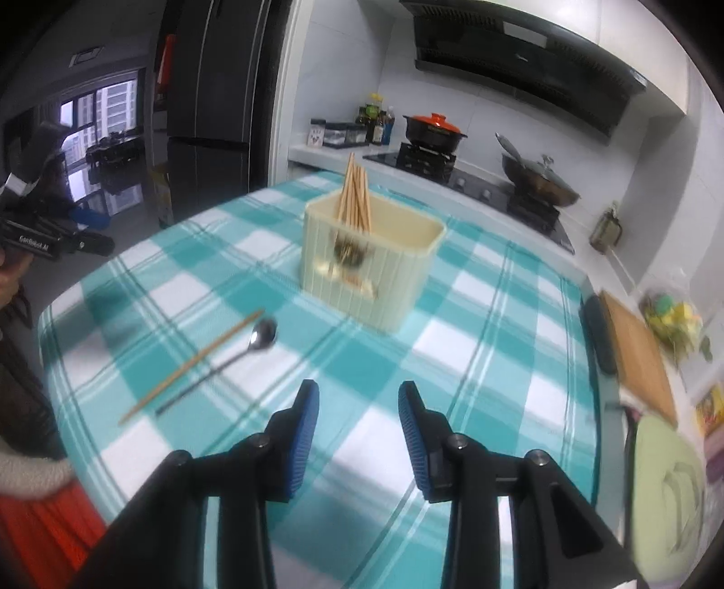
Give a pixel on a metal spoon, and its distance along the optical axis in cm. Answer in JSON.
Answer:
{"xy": [265, 335], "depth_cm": 30.1}

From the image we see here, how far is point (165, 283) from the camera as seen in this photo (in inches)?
13.84

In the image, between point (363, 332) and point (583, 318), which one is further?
point (583, 318)

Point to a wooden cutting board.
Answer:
[638, 354]

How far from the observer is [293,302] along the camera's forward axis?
1.221ft

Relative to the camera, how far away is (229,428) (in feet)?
0.76

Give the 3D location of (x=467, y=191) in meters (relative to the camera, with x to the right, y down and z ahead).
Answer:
(0.342, -0.379, 0.757)

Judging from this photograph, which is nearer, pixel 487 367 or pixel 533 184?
pixel 487 367

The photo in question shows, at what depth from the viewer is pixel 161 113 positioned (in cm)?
146.6

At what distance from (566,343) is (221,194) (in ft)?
4.36

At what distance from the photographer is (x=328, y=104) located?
33.36 inches

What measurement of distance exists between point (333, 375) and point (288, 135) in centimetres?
86.4

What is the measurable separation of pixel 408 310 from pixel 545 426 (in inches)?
9.81

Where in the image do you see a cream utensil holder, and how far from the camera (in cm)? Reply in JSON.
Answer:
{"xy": [362, 271], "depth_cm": 31.3}

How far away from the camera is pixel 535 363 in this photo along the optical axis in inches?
14.30

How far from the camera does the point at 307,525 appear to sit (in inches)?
7.18

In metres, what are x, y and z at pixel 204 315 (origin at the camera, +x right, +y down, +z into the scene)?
(-0.200, 0.002, 0.326)

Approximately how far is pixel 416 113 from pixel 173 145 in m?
1.30

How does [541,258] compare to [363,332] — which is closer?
[363,332]

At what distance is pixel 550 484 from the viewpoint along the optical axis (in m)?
0.05
